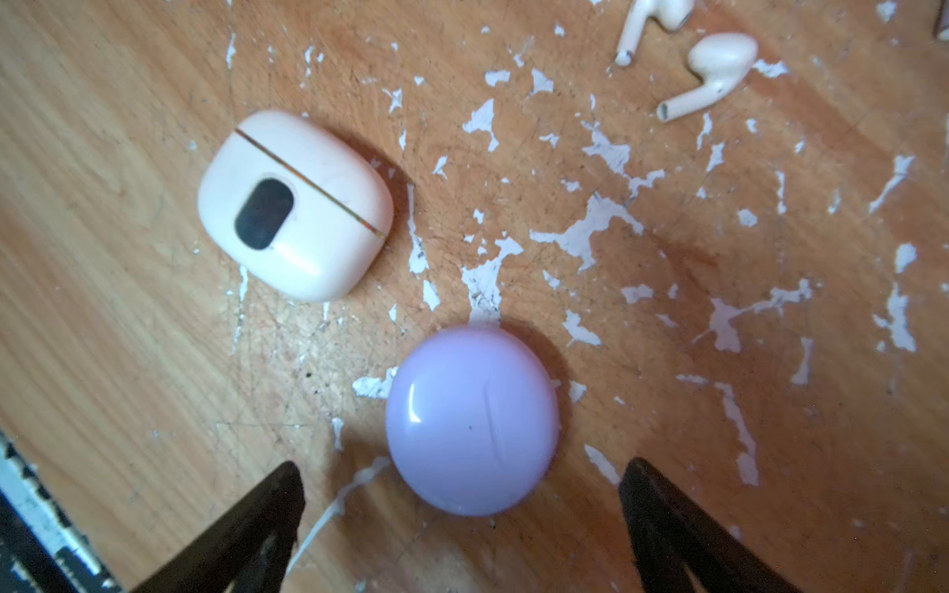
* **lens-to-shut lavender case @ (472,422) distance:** 3.6 inches
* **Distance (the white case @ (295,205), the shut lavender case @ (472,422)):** 2.9 inches
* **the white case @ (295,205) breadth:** 2.1 inches
